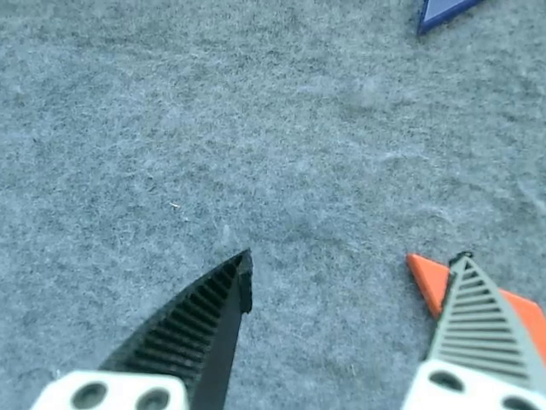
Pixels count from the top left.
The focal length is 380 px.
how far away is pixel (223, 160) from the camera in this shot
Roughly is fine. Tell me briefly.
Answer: Somewhere near 7 inches.
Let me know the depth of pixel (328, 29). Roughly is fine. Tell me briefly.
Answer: Depth: 7 inches.
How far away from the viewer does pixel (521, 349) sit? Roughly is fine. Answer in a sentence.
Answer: Pixel (521, 349) sits about 3 inches away.
